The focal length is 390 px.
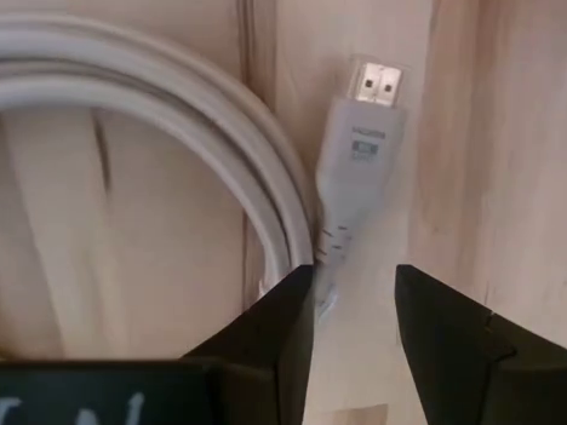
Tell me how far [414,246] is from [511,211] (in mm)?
37

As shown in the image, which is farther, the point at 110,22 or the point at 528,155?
the point at 528,155

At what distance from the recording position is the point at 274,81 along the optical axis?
110mm

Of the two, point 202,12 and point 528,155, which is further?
point 528,155

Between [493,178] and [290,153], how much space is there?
7.0 cm

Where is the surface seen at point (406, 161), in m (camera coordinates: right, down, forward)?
(0.039, -0.016, 0.121)

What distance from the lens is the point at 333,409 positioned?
15.2 centimetres

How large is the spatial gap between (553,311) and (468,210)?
0.211 feet

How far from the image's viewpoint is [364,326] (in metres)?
0.140

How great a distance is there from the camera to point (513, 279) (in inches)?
5.51

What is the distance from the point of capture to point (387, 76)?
102 millimetres

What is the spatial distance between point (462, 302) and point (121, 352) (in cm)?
11.0

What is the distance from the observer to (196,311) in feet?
0.431

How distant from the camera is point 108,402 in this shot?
0.124 ft

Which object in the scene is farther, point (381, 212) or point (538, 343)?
point (381, 212)

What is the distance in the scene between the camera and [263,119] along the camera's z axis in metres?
0.108

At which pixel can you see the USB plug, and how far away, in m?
(360, 126), 0.103 m

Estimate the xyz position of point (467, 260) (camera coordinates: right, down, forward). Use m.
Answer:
(0.066, 0.017, 0.135)
